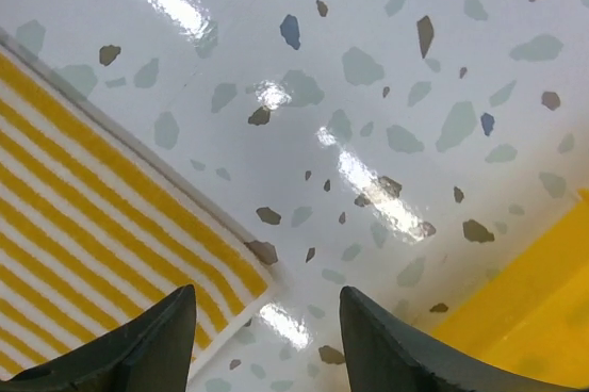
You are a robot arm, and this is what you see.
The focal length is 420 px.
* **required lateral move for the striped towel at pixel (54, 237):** Left
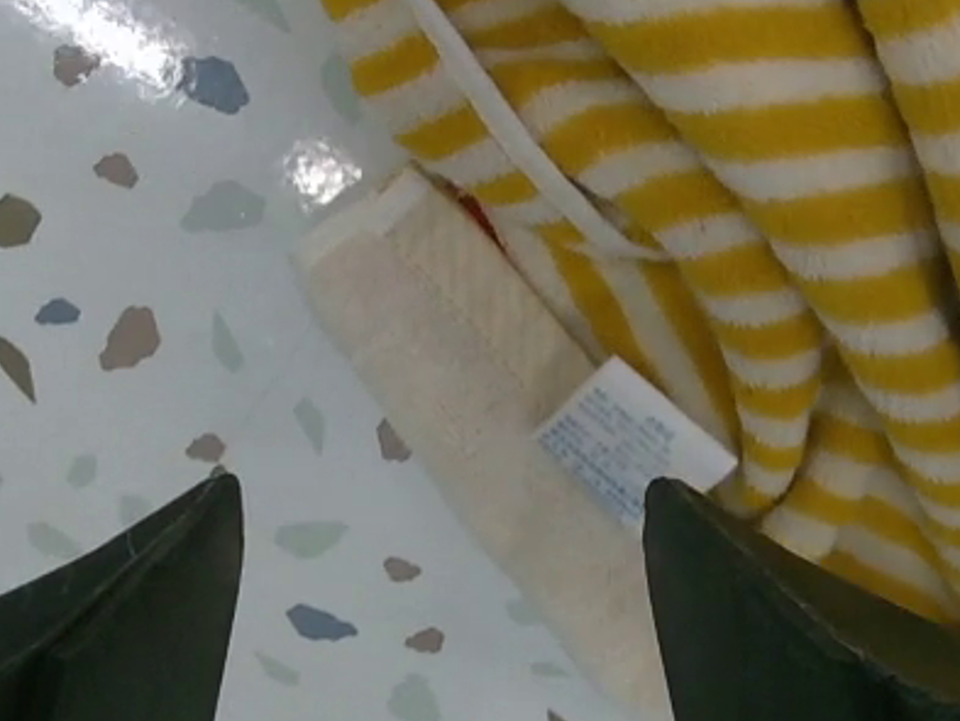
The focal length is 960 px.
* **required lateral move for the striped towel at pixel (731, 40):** Right
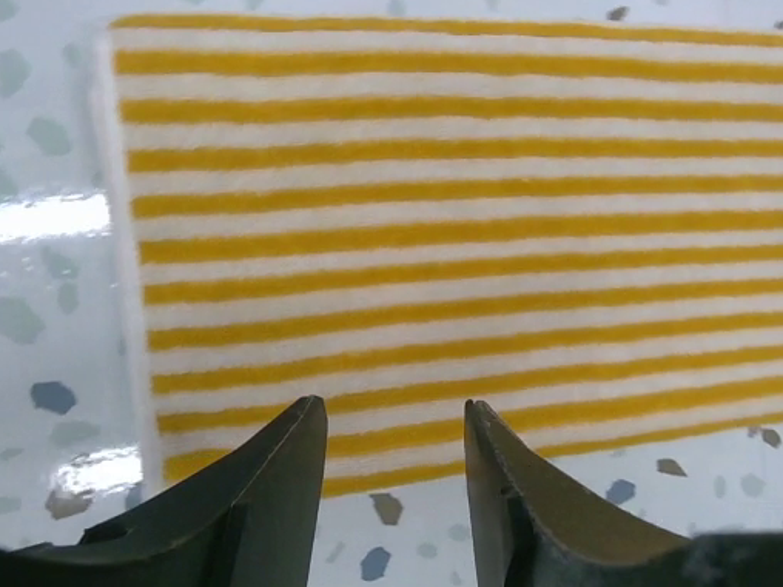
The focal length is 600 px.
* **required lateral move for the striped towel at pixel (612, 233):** Right
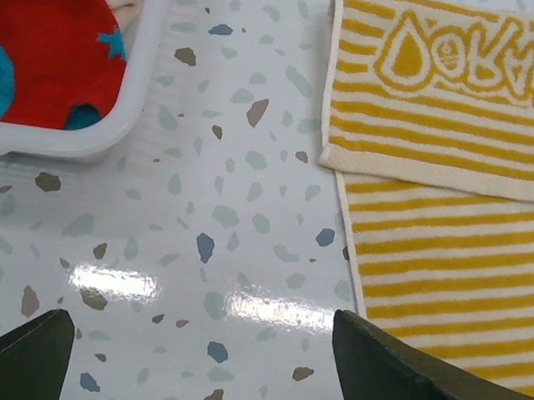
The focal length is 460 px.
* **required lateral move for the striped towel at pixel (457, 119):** Right
